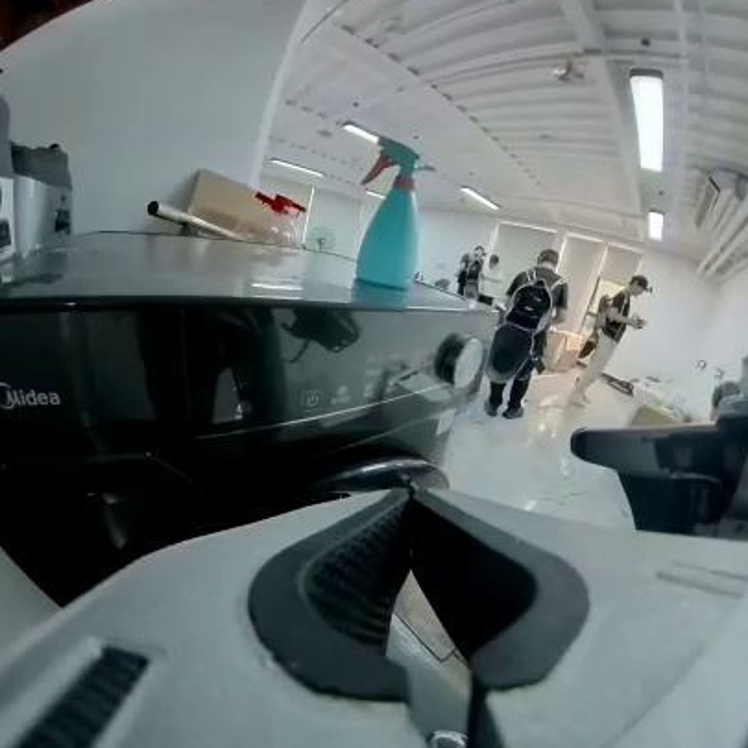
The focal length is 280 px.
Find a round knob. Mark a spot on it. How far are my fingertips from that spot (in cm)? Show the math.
Where the fingertips would meet: pixel (428, 482), depth ≈ 11.0 cm
Round knob: pixel (460, 355), depth ≈ 32.0 cm
Forward = object depth - fingertip depth = 32.0 - 11.0 = 21.0 cm
Right of the fingertips ≈ 5.2 cm
Down from the fingertips ≈ -5.2 cm
Distance = sqrt(forward^2 + right^2 + down^2) = sqrt(21.0^2 + 5.2^2 + (-5.2)^2) = 22.3 cm
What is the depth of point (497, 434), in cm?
223.8
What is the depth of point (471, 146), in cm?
319.4
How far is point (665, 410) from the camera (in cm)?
178.8
